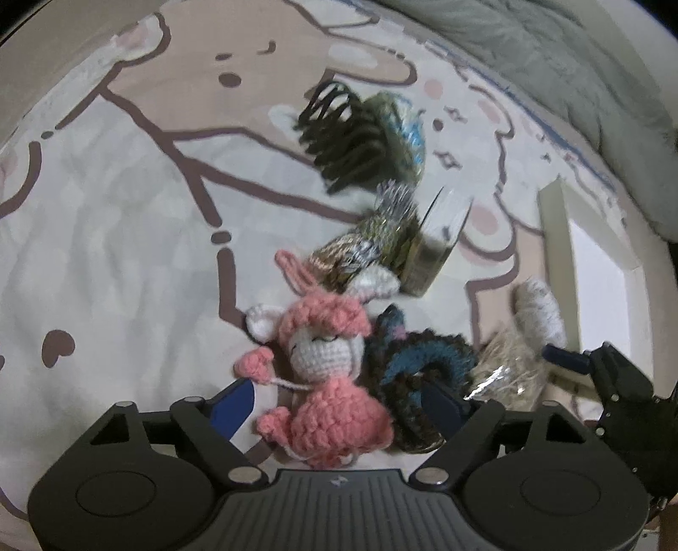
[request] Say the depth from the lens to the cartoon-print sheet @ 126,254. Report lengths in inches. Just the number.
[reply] 7.0
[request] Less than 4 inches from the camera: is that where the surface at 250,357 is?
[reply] no
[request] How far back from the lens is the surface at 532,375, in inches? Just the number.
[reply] 10.4
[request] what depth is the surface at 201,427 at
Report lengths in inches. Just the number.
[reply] 3.1
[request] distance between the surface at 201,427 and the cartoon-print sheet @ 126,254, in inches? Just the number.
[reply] 6.3
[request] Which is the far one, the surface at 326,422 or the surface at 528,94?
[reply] surface at 528,94
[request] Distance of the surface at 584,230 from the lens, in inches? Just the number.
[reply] 15.5
